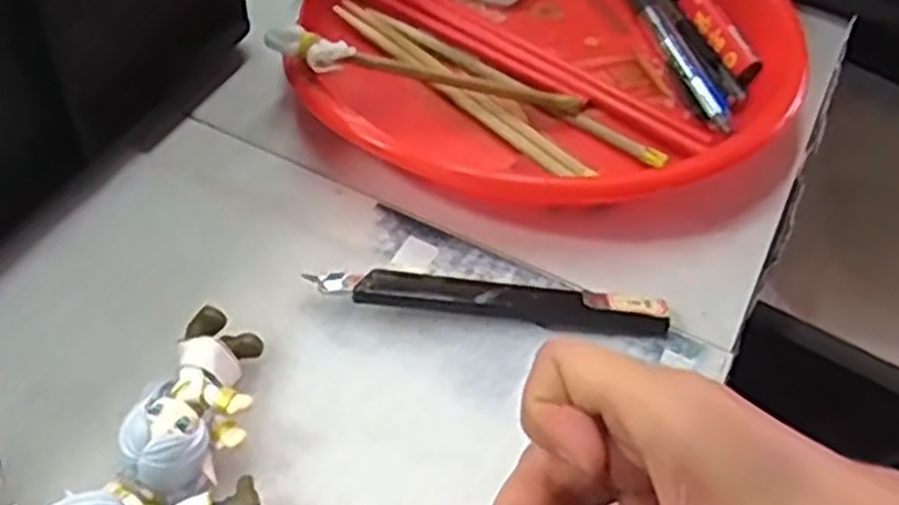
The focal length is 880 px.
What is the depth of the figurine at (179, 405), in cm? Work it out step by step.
Opposite edges: (251, 333), (134, 504)
Actual size parallel to the image plane ≈ 6.9 cm
Size in pixels = √((251 − 134)² + (504 − 333)²) = 207 px
Distance from the camera = focal length × actual size ÷ size in pixels = 880 × 6.9 ÷ 207 = 29.3 cm
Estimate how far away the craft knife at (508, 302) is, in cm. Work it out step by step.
Opposite edges: (309, 281), (669, 321)
Actual size parallel to the image plane ≈ 14.0 cm
Size in pixels = √((669 − 309)² + (321 − 281)²) = 362 px
Distance from the camera = focal length × actual size ÷ size in pixels = 880 × 14.0 ÷ 362 = 34.0 cm
